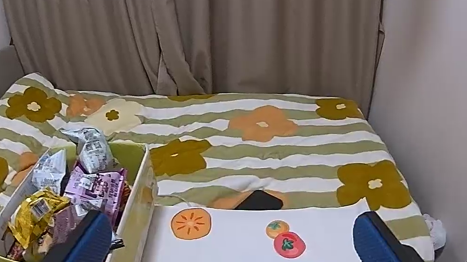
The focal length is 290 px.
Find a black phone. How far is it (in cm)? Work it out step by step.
Location: (259, 201)
Edges: (243, 200), (282, 200)
Size in pixels = 282 − 243 = 39 px
True size ≈ 11.9 cm
Distance = focal length × true size ÷ size in pixels = 290 × 11.9 ÷ 39 = 88.5 cm
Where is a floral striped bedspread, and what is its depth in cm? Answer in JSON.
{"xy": [217, 148], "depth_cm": 108.7}
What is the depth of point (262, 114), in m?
1.28
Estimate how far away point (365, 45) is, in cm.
134.7
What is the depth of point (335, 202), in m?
0.82
